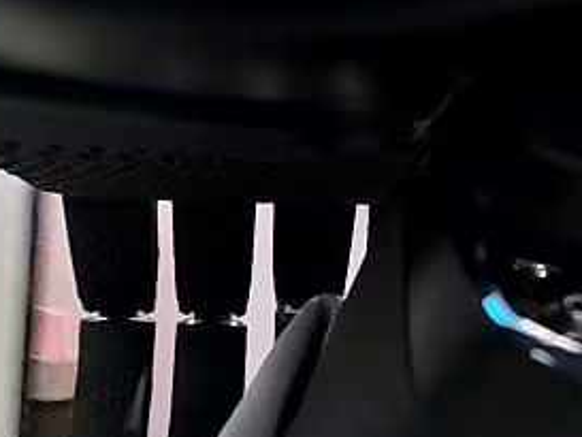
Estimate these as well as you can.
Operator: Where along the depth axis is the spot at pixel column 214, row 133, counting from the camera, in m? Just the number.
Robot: 0.070
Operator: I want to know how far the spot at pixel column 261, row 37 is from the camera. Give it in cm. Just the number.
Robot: 5.8
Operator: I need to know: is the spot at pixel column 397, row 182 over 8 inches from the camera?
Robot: No
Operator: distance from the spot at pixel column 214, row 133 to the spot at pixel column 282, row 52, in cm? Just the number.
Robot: 1.4
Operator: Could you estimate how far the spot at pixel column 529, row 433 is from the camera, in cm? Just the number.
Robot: 5.5
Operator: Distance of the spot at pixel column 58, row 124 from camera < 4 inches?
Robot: Yes
